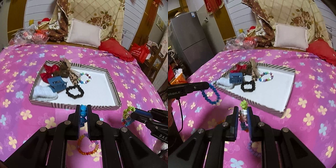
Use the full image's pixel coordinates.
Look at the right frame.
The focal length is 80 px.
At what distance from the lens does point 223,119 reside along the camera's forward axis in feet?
0.782

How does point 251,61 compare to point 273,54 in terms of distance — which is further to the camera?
point 273,54

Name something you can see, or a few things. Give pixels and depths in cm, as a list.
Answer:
- grey fridge (188,38): 83.4 cm

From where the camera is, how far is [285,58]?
1.490 feet

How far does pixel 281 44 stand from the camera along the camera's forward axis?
752mm

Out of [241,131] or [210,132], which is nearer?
[210,132]

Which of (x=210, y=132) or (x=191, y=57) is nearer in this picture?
(x=210, y=132)

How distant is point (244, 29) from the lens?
1056mm

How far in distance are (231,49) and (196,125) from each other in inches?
35.03

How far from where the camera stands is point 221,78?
1.176ft

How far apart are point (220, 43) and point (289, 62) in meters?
1.554

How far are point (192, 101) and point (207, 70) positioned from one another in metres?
0.369

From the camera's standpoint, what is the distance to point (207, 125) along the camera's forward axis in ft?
0.740

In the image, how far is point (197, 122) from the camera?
0.772 feet

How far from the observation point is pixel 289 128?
0.588 ft

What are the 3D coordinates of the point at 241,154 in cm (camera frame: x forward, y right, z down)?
(14.3, -1.9, 18.4)

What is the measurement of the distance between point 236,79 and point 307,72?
1.193 ft

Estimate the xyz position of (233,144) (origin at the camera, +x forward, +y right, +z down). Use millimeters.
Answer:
(168, -46, 170)
